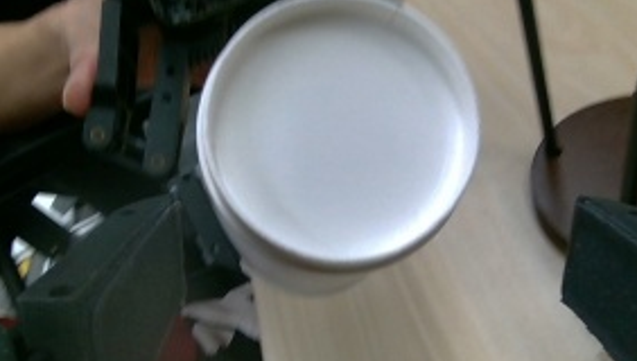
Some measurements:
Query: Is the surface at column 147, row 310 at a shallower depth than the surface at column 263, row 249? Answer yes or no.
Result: yes
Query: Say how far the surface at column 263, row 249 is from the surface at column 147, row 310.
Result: 3.0 cm
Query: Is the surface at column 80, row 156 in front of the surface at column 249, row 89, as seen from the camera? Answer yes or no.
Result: no
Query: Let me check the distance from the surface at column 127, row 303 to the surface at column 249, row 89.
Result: 5.1 cm
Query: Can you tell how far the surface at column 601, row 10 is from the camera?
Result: 32.4 cm
